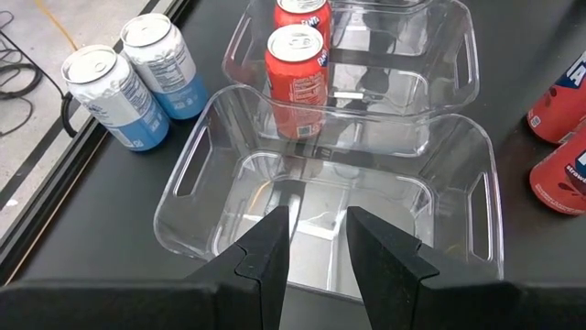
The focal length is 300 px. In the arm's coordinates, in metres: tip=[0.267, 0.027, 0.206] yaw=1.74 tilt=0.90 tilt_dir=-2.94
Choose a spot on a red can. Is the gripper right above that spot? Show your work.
Red can: at (556, 115)
Where the gripper would land: (317, 301)
Offset right in the picture ≈ 0.275 m
Offset up in the picture ≈ 0.181 m
Picture right, in the arm's axes = (cos(yaw), sin(yaw)) = (cos(1.74), sin(1.74)) = (-0.168, 0.986)
Picture up, in the arm's axes = (-sin(yaw), cos(yaw)) = (-0.986, -0.168)
Move = offset right · picture right + offset up · picture up = 0.275 · (-0.168, 0.986) + 0.181 · (-0.986, -0.168) = (-0.225, 0.241) m
Goal = tip + move = (0.267, 0.027) + (-0.225, 0.241) = (0.042, 0.268) m
Length of the move = √((-0.225)² + 0.241²) = 0.330 m
Lined up (within 0.02 m)? 0.330 ≥ 0.02, so no
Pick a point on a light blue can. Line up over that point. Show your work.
Light blue can: at (156, 49)
Where the gripper would land: (317, 301)
Offset right in the picture ≈ -0.163 m
Offset up in the picture ≈ 0.232 m
Picture right, in the arm's axes = (cos(yaw), sin(yaw)) = (cos(1.74), sin(1.74)) = (-0.168, 0.986)
Picture up, in the arm's axes = (-sin(yaw), cos(yaw)) = (-0.986, -0.168)
Move = offset right · picture right + offset up · picture up = -0.163 · (-0.168, 0.986) + 0.232 · (-0.986, -0.168) = (-0.201, -0.200) m
Goal = tip + move = (0.267, 0.027) + (-0.201, -0.200) = (0.066, -0.173) m
Length of the move = √((-0.201)² + (-0.200)²) = 0.284 m
Lined up to begin with (within 0.02 m)? 0.284 ≥ 0.02, so no
